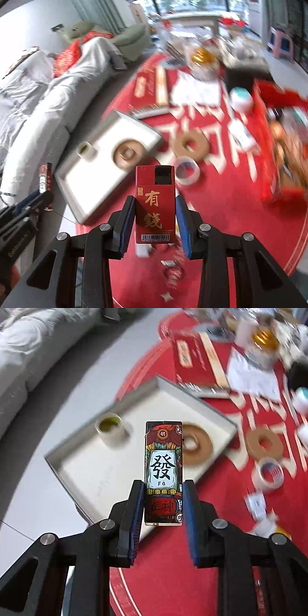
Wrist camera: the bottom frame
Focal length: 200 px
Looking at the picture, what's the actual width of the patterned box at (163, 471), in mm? 23mm
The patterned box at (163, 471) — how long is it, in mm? 65mm
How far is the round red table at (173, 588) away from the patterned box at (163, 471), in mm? 220mm
